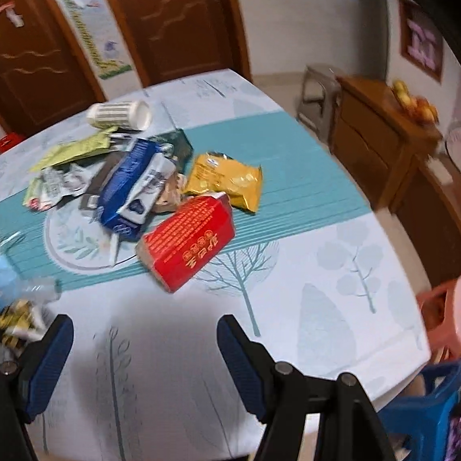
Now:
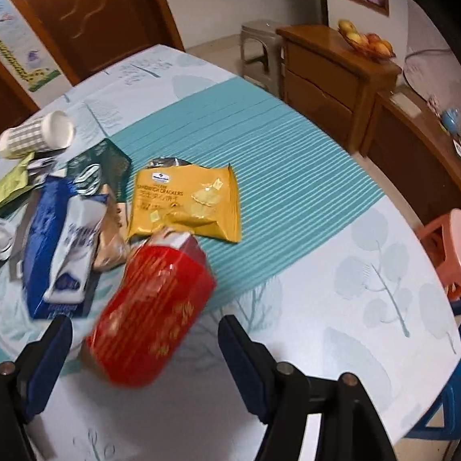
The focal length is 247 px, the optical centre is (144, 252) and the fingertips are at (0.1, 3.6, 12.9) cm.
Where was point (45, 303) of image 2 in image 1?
[118, 215]
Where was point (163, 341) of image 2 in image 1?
[194, 254]
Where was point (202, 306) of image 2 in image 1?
[222, 245]
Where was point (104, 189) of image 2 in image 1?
[174, 158]
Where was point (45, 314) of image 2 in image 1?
[113, 224]
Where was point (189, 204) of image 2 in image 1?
[227, 184]
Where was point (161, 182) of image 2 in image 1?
[211, 165]
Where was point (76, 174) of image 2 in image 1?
[158, 144]
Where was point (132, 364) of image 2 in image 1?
[171, 261]
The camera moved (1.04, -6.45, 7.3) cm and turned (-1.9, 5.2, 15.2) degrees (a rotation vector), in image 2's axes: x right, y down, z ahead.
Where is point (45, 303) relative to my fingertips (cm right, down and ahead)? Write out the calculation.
Match in image 1: (118, 215)
Lens distortion: small
Without the rotation = (118, 215) rotated by (1.9, -5.2, -15.2) degrees = (85, 217)
Disparity in y = 217 − 303 = -86 px
Pixels from centre = 217 − 252 = -35 px
Depth = (focal length × move down − pixels from centre × move ahead) ÷ disparity = (247 × (-6.45) − (-35) × 7.3) ÷ (-86) = (-1593.15 − (-255.5)) ÷ (-86) = -1337.65 ÷ (-86) = 15.6 cm
Right of the camera ≈ -6.7 cm
Down from the camera ≈ 3.4 cm
Offset = (right, down, depth) − fingertips = (-6.7, 3.4, 15.6) − (0.1, 3.6, 12.9) = (-6.8, -0.2, 2.7) cm
Would the fingertips close on that exact spot? no
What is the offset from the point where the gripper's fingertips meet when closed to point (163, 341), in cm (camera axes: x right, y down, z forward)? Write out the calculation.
Match in image 1: (194, 254)
Lens distortion: small
Without the rotation = (194, 254) rotated by (1.9, -5.2, -15.2) degrees = (169, 236)
Disparity in y = 236 − 341 = -105 px
Pixels from centre = 236 − 252 = -16 px
Depth = (focal length × move down − pixels from centre × move ahead) ÷ disparity = (247 × (-6.45) − (-16) × 7.3) ÷ (-105) = (-1593.15 − (-116.8)) ÷ (-105) = -1476.35 ÷ (-105) = 14.1 cm
Right of the camera ≈ 1.1 cm
Down from the camera ≈ 5.2 cm
Offset = (right, down, depth) − fingertips = (1.1, 5.2, 14.1) − (0.1, 3.6, 12.9) = (1.0, 1.6, 1.2) cm
Would the fingertips close on that exact spot? no
